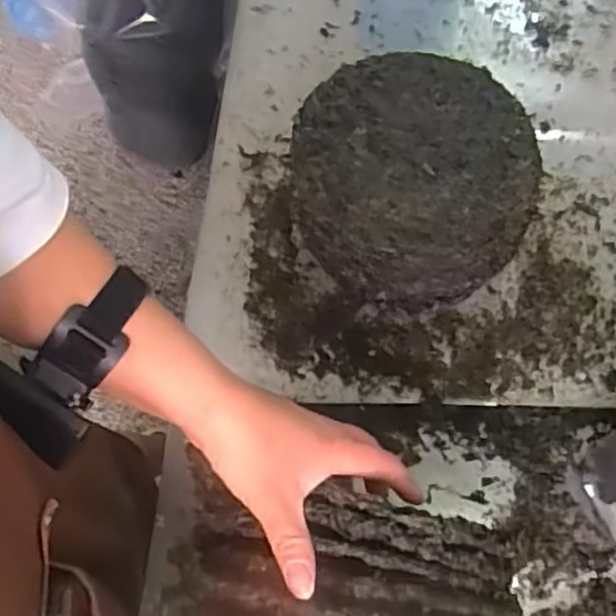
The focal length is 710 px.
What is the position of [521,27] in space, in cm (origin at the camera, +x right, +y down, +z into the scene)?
(24.3, -32.0, 78.2)

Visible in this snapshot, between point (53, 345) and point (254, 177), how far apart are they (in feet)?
1.246

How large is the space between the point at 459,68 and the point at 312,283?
23.4cm

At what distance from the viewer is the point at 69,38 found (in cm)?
165.0

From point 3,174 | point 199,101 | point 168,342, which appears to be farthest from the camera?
point 199,101

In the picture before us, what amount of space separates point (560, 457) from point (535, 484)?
0.108ft

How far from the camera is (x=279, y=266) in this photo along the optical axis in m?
0.660

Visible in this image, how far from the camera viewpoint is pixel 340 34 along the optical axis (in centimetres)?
79.2

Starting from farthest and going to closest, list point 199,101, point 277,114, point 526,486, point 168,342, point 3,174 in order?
point 199,101, point 277,114, point 526,486, point 168,342, point 3,174

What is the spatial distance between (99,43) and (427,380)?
3.093 feet

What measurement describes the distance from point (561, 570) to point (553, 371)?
0.519 ft

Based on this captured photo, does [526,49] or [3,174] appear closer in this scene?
[3,174]

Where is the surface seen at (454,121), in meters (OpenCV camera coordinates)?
(0.126, -0.160, 0.593)

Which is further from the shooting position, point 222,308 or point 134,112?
point 134,112

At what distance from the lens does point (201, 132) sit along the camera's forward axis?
1401 millimetres

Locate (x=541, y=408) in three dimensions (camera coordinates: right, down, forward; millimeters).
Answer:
(199, 86, 602)

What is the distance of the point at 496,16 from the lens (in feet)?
2.593

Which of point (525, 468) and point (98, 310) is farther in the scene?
point (525, 468)

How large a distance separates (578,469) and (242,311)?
0.317m

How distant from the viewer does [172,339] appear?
0.377 meters

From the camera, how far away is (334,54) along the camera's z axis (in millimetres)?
771

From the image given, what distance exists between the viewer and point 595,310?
62.9cm

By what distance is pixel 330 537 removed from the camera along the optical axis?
385 millimetres
